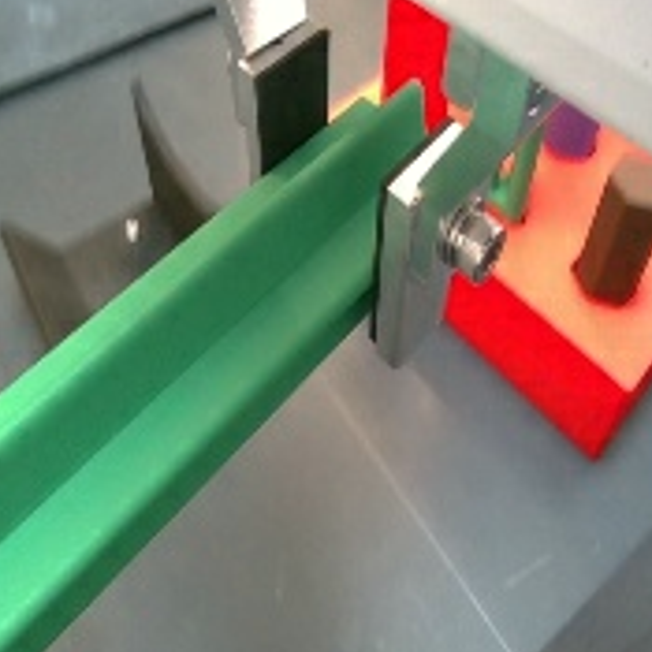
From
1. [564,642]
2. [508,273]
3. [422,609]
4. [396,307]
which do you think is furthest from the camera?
[508,273]

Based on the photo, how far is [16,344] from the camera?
0.358 m

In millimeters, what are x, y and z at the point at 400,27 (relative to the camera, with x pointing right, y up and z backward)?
(44, 132, -354)

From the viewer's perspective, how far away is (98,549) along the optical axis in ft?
0.352

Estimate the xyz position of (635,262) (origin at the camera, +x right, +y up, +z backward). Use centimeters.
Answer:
(15.4, 2.3, -29.3)

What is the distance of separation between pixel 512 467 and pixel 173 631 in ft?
0.618

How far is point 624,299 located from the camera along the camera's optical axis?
0.307 m

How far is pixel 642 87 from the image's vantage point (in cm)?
6.3

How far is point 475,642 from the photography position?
0.267 meters

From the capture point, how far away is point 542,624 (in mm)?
272

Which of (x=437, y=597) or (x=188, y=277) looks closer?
(x=188, y=277)

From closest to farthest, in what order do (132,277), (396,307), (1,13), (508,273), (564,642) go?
1. (396,307)
2. (564,642)
3. (508,273)
4. (132,277)
5. (1,13)

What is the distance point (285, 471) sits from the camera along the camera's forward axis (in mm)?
314

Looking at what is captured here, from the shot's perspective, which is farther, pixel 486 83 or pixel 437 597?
pixel 437 597

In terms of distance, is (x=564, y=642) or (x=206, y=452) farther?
(x=564, y=642)

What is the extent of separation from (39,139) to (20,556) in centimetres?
42.6

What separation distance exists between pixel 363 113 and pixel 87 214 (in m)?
0.323

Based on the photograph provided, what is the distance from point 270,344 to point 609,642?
0.657ft

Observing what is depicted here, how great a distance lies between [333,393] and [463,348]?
8.5cm

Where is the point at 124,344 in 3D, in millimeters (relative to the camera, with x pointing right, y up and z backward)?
(-40, -3, -115)

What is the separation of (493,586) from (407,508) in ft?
0.168

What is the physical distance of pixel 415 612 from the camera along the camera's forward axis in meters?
0.274

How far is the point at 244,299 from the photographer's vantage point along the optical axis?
0.438 feet
